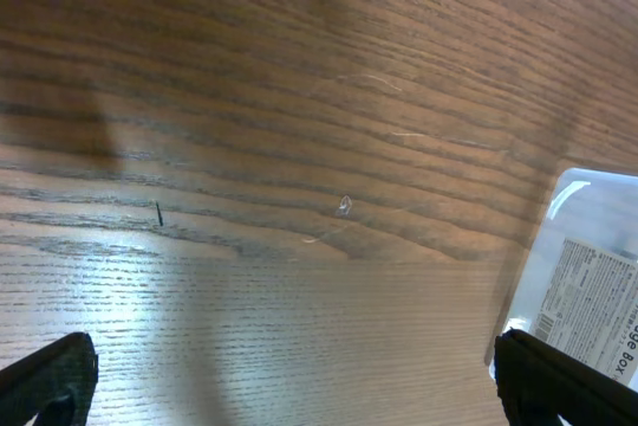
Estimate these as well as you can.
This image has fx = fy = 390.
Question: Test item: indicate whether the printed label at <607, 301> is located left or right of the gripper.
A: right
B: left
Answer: A

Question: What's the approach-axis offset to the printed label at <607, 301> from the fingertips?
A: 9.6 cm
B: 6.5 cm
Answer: A

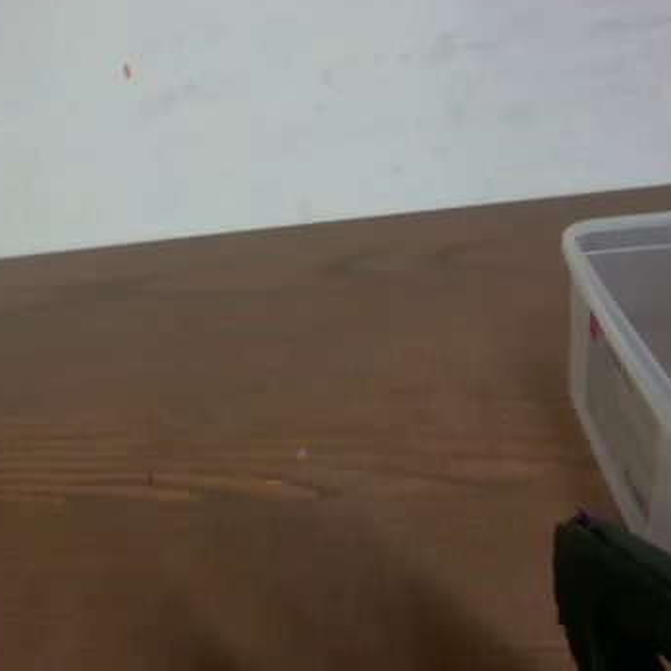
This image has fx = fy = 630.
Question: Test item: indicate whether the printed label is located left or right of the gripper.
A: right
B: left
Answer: A

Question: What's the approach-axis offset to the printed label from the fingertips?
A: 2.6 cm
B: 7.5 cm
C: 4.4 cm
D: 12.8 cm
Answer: D

